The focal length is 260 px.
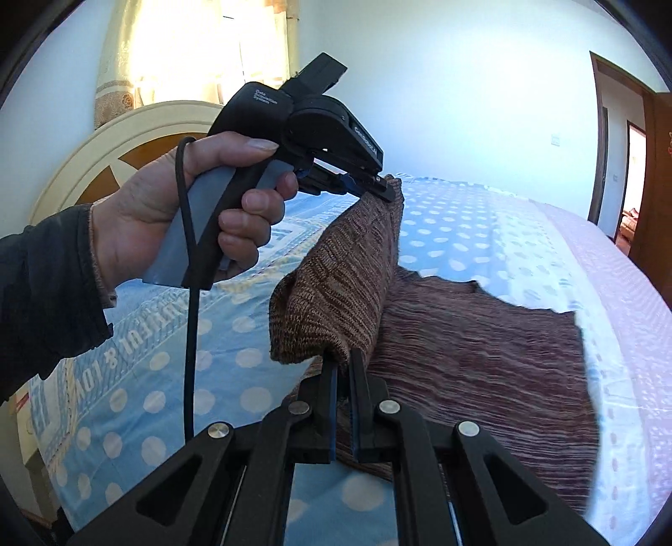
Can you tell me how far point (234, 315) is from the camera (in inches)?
12.54

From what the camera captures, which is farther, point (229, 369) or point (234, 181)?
point (229, 369)

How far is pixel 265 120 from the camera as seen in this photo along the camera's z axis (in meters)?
0.119

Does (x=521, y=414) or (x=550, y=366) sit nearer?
(x=521, y=414)

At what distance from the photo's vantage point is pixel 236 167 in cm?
13.1

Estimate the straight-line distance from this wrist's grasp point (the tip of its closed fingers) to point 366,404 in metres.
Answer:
0.047

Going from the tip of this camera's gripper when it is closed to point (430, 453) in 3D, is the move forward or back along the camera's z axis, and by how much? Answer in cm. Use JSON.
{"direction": "back", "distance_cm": 7.4}

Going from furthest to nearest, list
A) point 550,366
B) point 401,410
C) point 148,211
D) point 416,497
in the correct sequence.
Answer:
point 550,366 > point 148,211 > point 401,410 > point 416,497

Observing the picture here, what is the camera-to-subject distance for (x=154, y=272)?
11.8cm

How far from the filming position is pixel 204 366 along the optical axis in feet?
0.797

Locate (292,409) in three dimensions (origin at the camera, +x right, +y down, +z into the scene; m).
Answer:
(-0.015, 0.039, 0.077)

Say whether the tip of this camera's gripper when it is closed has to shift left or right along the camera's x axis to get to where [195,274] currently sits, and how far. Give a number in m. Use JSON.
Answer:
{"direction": "left", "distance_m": 0.080}

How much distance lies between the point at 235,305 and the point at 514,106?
205.4 centimetres

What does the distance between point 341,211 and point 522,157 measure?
5.326 ft

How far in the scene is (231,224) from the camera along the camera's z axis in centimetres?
13.3

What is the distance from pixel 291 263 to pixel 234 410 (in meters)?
0.282

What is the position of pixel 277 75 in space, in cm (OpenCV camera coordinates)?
(-41.1, -143.4, 125.5)

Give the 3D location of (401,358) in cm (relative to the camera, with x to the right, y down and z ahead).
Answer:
(5.8, 6.4, 22.9)

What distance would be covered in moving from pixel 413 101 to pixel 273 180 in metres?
1.930

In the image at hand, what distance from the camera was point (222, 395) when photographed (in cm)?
21.4

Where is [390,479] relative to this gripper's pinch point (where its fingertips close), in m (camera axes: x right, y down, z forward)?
(0.035, 0.095, 0.012)

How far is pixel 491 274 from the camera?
371 millimetres

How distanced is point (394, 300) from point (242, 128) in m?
0.249

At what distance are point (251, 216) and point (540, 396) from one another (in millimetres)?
284

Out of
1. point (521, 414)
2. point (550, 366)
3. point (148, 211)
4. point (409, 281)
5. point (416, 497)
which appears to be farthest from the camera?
point (409, 281)

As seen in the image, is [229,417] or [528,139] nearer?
[229,417]

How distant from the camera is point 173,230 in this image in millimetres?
120
